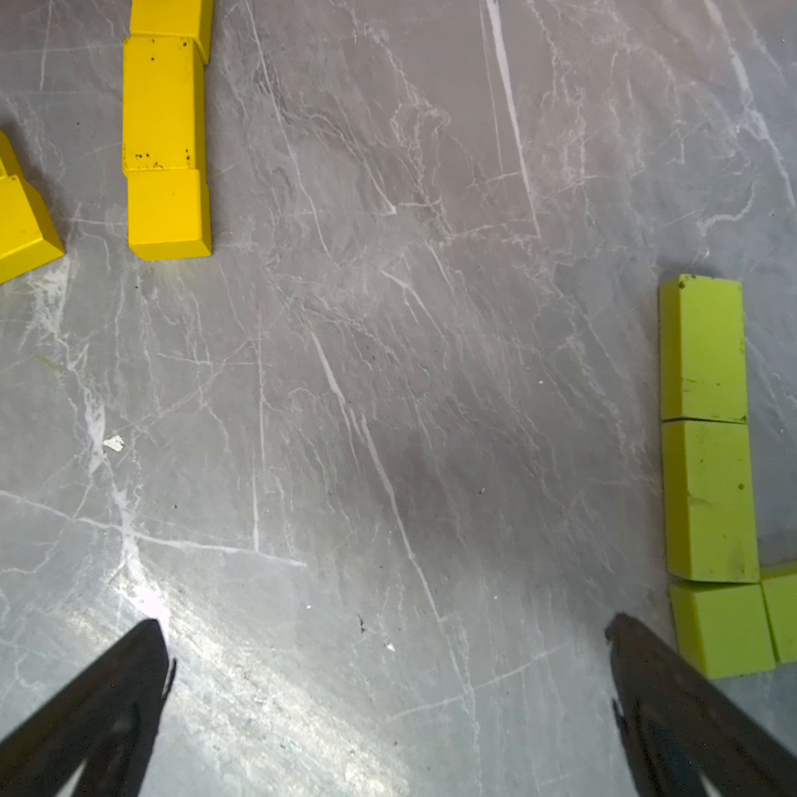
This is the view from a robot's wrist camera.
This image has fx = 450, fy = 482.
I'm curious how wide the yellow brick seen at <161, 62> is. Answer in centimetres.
3.3 centimetres
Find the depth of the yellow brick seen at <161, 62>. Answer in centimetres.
19.6 centimetres
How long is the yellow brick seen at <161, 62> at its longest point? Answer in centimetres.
6.0 centimetres
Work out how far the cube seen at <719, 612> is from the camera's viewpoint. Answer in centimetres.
17.7 centimetres
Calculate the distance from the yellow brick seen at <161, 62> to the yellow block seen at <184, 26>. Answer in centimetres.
2.0 centimetres
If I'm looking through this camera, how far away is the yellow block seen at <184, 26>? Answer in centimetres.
20.0 centimetres
